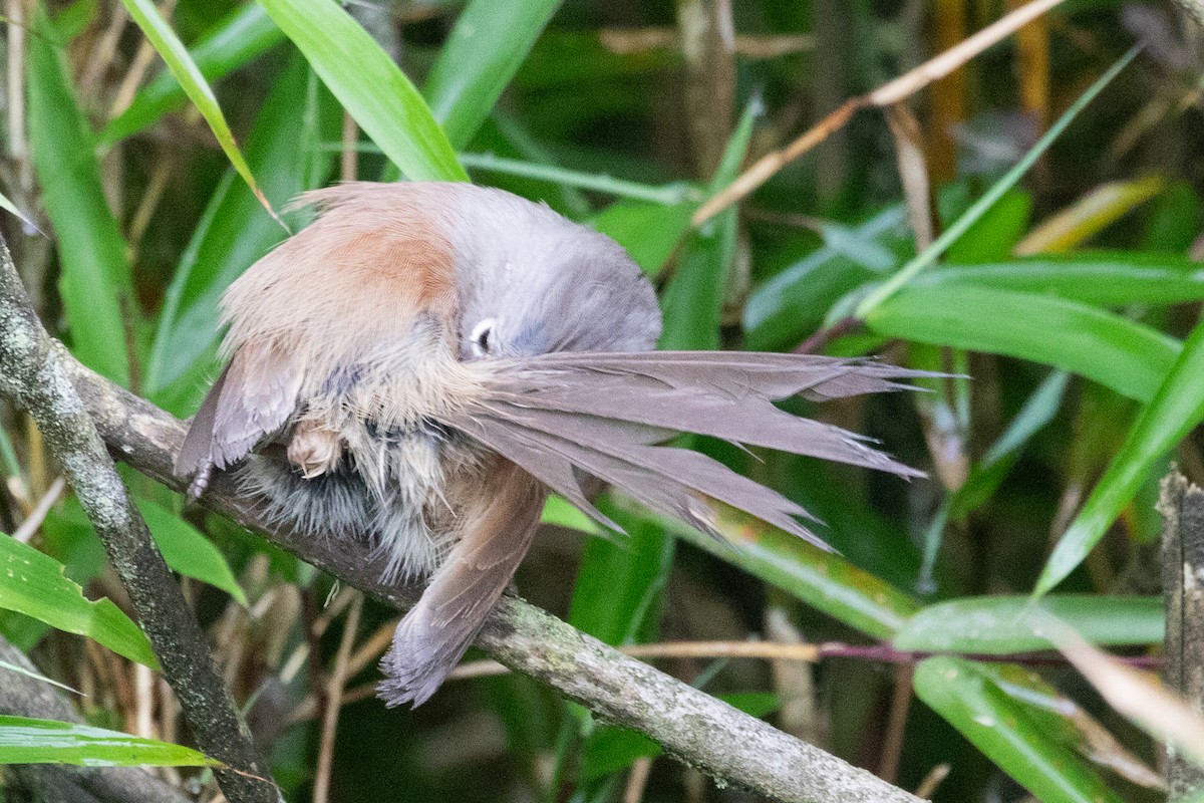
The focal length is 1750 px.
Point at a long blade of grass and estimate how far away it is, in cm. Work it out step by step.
Pixel: (1031, 332)
Endpoints: (883, 303), (1174, 361)
Size in pixels = √((1174 - 883)² + (361 - 303)²) = 297 px
Real size ≈ 4.7 cm
Depth = focal length · real size / size in pixels = 1750 · 4.7 / 297 = 27.7 cm
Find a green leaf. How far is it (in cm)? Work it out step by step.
Pixel: (237, 234)
Endpoints: (155, 399), (313, 78)
Size in pixels = √((313 - 155)² + (399 - 78)²) = 358 px
Real size ≈ 5.9 cm
Depth = focal length · real size / size in pixels = 1750 · 5.9 / 358 = 28.8 cm
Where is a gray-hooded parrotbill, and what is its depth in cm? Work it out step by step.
Pixel: (483, 398)
Endpoints: (218, 380), (910, 471)
Size in pixels = √((910 - 218)² + (471 - 380)²) = 698 px
Real size ≈ 8.5 cm
Depth = focal length · real size / size in pixels = 1750 · 8.5 / 698 = 21.3 cm
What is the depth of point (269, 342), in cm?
21.3
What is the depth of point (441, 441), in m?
0.212
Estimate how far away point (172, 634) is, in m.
0.210
